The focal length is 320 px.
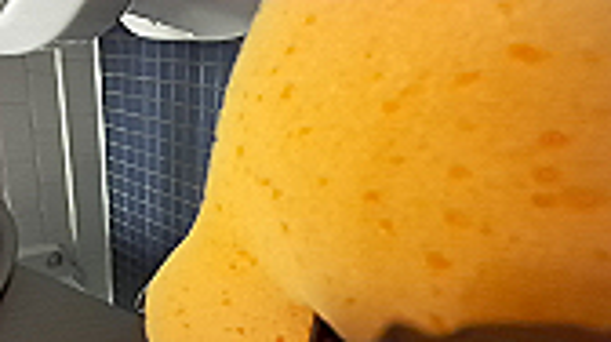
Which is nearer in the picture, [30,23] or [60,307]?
[60,307]

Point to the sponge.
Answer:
[409, 165]

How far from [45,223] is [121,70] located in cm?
50.0

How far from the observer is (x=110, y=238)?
1.074m

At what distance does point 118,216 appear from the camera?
3.365 ft

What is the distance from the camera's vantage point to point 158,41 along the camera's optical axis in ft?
2.548

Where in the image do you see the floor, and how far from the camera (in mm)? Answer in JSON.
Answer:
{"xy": [165, 136], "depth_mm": 831}

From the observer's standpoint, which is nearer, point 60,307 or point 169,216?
point 60,307

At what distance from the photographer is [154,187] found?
897 millimetres

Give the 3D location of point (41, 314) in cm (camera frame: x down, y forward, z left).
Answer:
(9.0, 20.0, 16.2)

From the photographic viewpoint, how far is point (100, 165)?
998 millimetres

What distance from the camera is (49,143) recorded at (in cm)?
88.0

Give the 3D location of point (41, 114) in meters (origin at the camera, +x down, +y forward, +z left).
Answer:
(-0.160, 0.849, 0.687)

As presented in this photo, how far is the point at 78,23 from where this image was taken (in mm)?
352

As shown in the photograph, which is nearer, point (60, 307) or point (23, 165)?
point (60, 307)

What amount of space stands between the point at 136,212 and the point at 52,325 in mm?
832

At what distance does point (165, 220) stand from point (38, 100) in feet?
1.502

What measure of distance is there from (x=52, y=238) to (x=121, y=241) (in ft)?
0.609

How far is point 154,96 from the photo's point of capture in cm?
82.1
